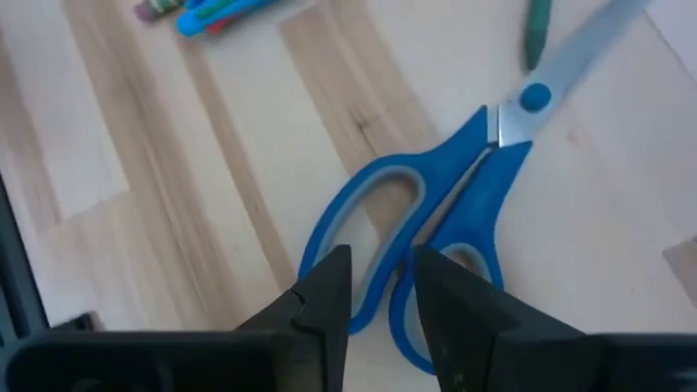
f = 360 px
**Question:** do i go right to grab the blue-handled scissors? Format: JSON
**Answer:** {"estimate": true}

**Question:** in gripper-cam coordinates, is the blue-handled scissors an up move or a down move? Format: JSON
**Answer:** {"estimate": "up"}

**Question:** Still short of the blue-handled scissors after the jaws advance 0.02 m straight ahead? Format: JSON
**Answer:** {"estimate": true}

